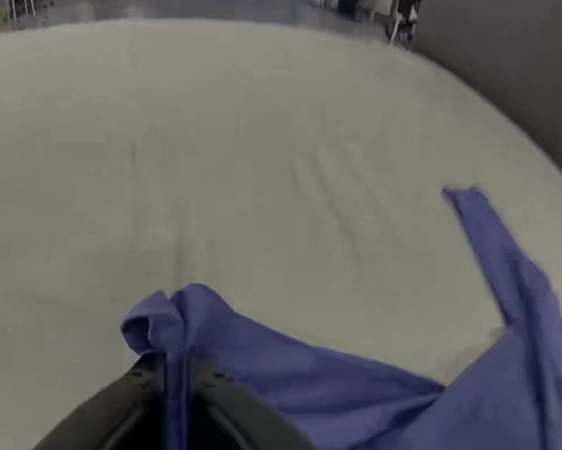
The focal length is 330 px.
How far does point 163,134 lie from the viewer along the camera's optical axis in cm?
37.4

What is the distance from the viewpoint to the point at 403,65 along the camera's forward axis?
960mm

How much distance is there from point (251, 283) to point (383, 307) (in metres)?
0.12

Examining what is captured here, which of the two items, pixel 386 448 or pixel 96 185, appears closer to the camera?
pixel 386 448

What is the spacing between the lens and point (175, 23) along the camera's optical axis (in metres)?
0.80

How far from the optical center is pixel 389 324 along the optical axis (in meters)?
0.27

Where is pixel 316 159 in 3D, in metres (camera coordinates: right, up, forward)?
(0.047, 0.082, 0.412)

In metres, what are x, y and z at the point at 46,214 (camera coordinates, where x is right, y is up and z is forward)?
(-0.214, 0.009, 0.245)

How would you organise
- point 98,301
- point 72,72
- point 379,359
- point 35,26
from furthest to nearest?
point 35,26
point 72,72
point 379,359
point 98,301

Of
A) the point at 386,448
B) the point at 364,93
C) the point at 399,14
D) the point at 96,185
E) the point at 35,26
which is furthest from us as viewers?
the point at 399,14

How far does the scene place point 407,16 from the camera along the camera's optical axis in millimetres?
4225

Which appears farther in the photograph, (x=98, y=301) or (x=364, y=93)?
(x=364, y=93)

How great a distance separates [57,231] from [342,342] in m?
0.26

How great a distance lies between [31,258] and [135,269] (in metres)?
0.09

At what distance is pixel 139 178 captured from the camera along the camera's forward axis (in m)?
0.31

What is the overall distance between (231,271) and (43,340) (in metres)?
0.16

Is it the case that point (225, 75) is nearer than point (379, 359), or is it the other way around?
point (379, 359)

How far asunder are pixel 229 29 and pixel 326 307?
2.797ft

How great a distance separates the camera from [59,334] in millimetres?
181

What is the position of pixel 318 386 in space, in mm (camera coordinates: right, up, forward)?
(29, -102, 198)

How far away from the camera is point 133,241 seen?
0.26m

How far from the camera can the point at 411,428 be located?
15.4 centimetres

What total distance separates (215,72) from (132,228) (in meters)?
0.41
